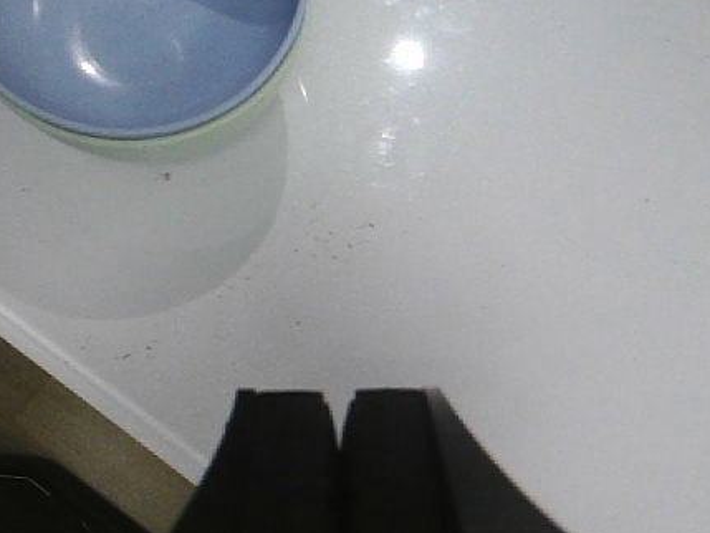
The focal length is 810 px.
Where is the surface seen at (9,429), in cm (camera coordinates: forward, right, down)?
(98.8, -42.0, 19.7)

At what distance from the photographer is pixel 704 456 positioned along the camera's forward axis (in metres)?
0.33

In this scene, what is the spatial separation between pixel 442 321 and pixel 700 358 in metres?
0.11

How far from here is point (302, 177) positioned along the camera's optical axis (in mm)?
356

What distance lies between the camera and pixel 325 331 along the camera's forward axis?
336 mm

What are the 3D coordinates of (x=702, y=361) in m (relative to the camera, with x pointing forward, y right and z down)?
(0.343, 0.142, 0.039)

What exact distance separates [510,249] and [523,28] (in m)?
0.11

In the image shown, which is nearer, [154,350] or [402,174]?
[154,350]

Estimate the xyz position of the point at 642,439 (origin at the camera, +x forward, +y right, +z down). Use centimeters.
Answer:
(33.2, 11.3, 6.8)

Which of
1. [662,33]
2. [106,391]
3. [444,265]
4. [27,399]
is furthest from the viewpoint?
[27,399]

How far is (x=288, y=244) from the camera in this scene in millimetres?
346

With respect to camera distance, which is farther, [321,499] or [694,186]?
[694,186]

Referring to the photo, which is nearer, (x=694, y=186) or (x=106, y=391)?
(x=106, y=391)

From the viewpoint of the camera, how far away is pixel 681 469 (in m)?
0.33

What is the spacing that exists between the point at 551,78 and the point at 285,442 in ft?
1.04

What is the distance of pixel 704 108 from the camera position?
1.249 feet

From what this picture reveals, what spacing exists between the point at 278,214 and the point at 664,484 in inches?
7.38

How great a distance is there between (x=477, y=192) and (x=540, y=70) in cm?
7.1

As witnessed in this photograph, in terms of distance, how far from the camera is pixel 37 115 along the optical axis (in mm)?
282

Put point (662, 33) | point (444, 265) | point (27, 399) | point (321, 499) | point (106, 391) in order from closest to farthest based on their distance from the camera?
point (321, 499)
point (106, 391)
point (444, 265)
point (662, 33)
point (27, 399)

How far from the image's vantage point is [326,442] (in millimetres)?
101

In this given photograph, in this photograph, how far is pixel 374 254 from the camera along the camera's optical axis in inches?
13.69

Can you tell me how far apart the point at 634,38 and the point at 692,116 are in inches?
1.82
